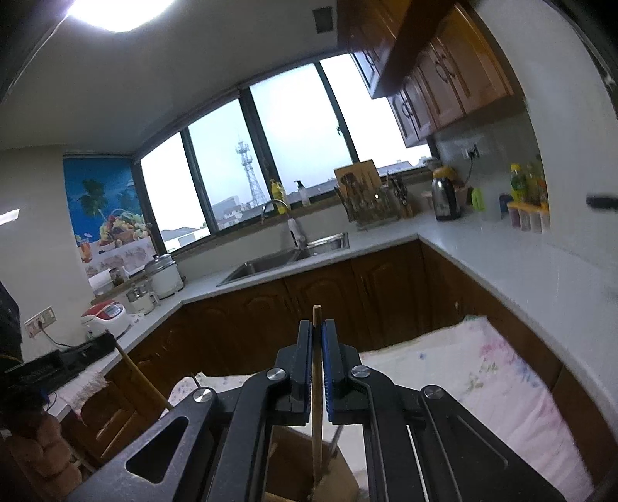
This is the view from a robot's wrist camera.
In terms of depth, which comes first from the camera: point (271, 271) or point (476, 351)?
Point (476, 351).
depth from camera for point (196, 212)
Give it in m.
2.04 metres.
Which one's further back, point (287, 195) or point (512, 241)?
Point (287, 195).
Camera distance of point (435, 372) in m?
0.35 metres.
How far off is point (276, 221) from whoever took this picture in m?
1.79 metres.
